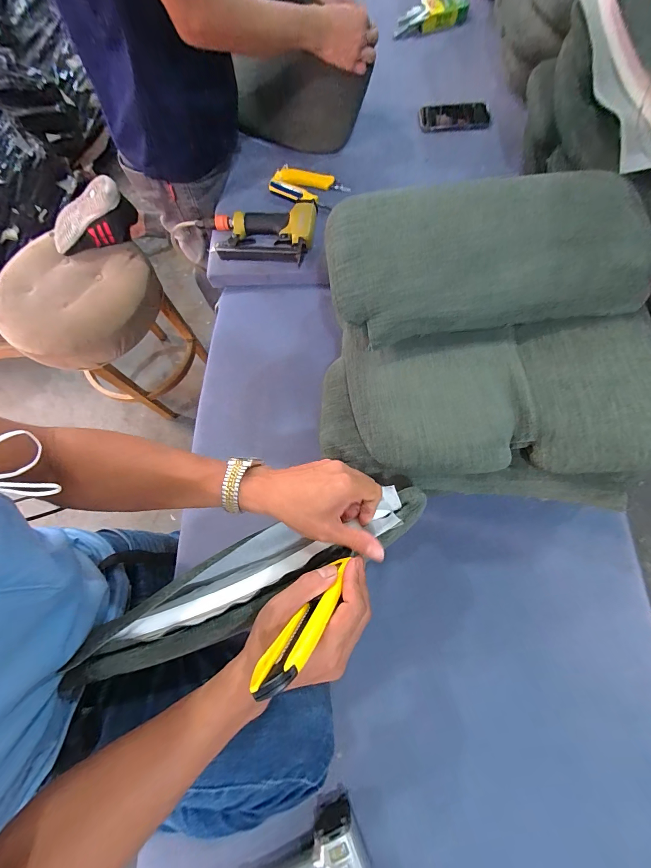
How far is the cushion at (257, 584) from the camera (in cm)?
35.0
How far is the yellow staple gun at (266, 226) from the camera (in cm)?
65.5
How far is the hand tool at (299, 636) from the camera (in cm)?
26.6
